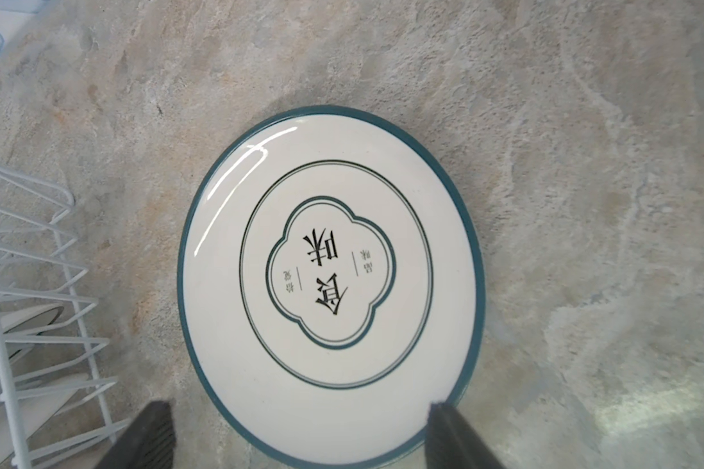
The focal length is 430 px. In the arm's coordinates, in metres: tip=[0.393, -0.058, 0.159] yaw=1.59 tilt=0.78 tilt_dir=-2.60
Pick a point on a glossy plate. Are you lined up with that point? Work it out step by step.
Glossy plate: pixel (333, 274)
Spot straight below the gripper: (415, 337)
Offset right in the picture ≈ -0.044 m
Offset up in the picture ≈ 0.029 m
Picture right, in the arm's axes = (cos(yaw), sin(yaw)) = (cos(1.59), sin(1.59)) = (-0.019, 1.000)
Picture up, in the arm's axes = (-sin(yaw), cos(yaw)) = (-1.000, -0.019)
Move = offset right * picture right + offset up * picture up = -0.044 * (-0.019, 1.000) + 0.029 * (-1.000, -0.019) = (-0.028, -0.045) m
New position = tip + move = (0.393, -0.058) + (-0.028, -0.045) = (0.365, -0.103) m
Distance to move = sqrt((-0.028)^2 + (-0.045)^2) = 0.053 m
Lined up (within 0.02 m)? 0.053 >= 0.02, so no
